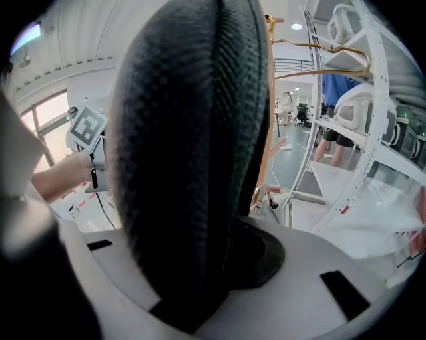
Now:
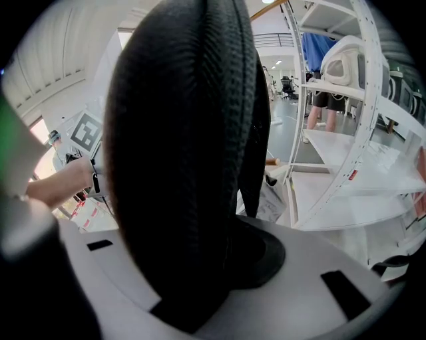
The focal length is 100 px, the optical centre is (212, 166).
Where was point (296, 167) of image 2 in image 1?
[297, 195]
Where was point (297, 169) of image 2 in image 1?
[297, 197]
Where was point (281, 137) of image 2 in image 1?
[288, 163]
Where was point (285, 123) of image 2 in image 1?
[294, 150]
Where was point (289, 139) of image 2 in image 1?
[295, 166]
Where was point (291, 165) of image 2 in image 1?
[292, 192]
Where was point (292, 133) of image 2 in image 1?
[299, 161]
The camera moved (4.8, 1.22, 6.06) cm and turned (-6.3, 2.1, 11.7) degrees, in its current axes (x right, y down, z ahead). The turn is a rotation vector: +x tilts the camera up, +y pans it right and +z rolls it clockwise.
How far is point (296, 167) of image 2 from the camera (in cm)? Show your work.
Same point in image 1: (297, 195)
Lens distortion: too large to triangulate
Depth by eye ≈ 88.8 cm
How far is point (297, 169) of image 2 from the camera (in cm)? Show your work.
Same point in image 1: (297, 197)
Lens distortion: too large to triangulate
Depth by eye ≈ 90.2 cm
